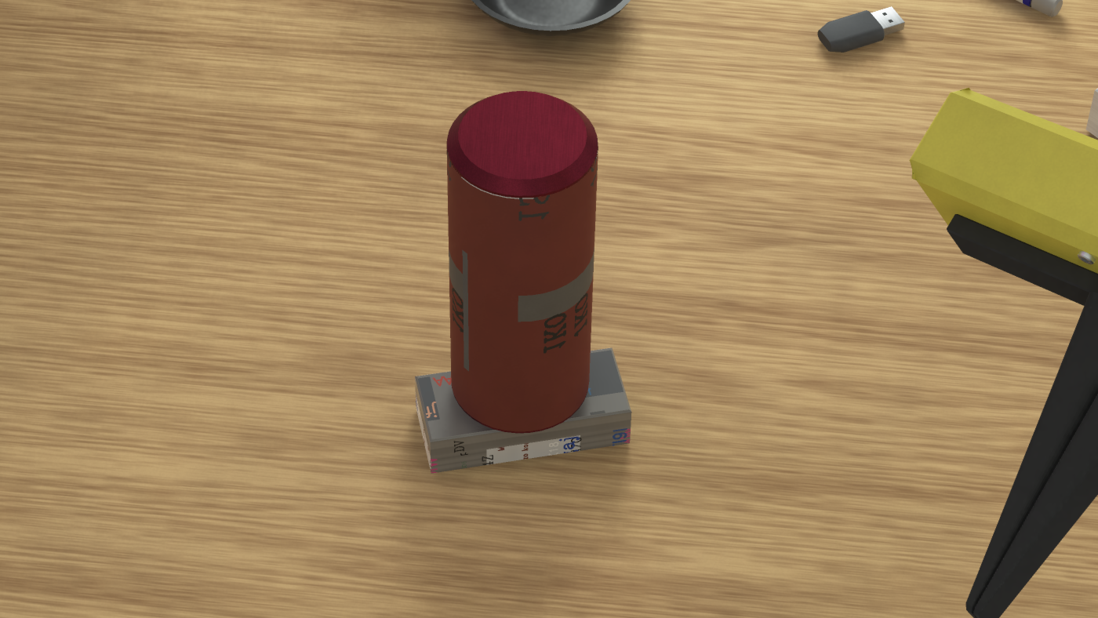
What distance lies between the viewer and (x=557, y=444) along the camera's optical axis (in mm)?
1017

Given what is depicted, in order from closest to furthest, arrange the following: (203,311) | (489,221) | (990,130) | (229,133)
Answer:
(990,130), (489,221), (203,311), (229,133)

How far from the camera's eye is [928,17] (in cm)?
120.2

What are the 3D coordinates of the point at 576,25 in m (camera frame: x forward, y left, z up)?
(1.168, -0.012, 0.125)

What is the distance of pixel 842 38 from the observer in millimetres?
1179

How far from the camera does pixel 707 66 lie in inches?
46.34

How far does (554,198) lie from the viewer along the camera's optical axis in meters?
0.910

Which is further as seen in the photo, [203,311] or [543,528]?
[203,311]

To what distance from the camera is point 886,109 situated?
1159mm

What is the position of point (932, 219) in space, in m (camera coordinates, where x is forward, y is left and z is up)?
(1.113, -0.162, 0.038)

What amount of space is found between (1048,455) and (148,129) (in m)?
0.537

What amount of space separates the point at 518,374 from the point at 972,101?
269mm

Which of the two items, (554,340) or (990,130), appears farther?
(554,340)

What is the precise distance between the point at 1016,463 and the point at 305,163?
1.078 feet

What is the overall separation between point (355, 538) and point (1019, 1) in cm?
42.4

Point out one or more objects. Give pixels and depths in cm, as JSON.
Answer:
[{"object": "can", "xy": [521, 259], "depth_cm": 92.8}]

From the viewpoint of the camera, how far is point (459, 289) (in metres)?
0.958

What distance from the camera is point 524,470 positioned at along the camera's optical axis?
1.017 meters
